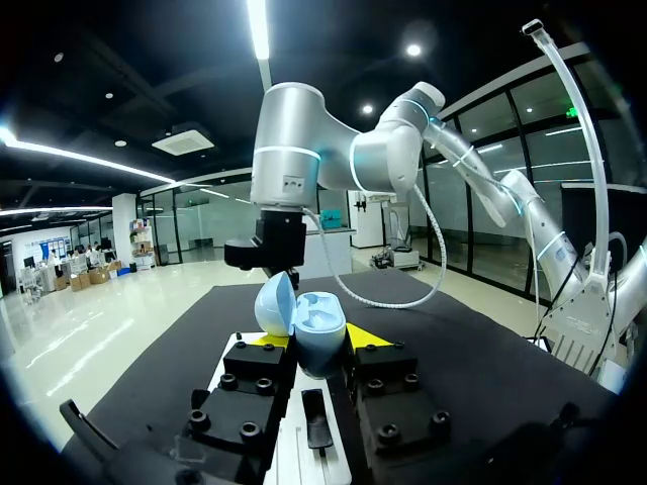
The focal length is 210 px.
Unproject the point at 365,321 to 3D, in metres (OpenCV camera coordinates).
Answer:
(0.079, 0.153, 0.407)

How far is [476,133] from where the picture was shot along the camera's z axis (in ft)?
6.414

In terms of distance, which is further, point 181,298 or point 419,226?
point 419,226

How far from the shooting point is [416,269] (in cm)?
309.8

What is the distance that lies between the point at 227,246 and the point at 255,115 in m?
3.298

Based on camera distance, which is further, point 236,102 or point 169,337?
point 236,102

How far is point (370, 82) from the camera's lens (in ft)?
6.782

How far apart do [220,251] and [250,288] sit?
4603 millimetres

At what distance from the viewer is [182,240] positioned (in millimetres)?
4579

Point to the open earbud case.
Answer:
(308, 327)

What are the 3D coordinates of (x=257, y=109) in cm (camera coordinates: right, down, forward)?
(-101.6, -200.7, 255.2)

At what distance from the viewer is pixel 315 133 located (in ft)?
0.850

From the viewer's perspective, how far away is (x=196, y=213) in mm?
4622

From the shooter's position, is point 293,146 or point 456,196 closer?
point 293,146

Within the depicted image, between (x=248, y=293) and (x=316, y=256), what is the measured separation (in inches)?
78.49

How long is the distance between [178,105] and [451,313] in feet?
10.964

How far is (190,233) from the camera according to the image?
4606mm

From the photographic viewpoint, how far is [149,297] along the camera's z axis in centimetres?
227.0
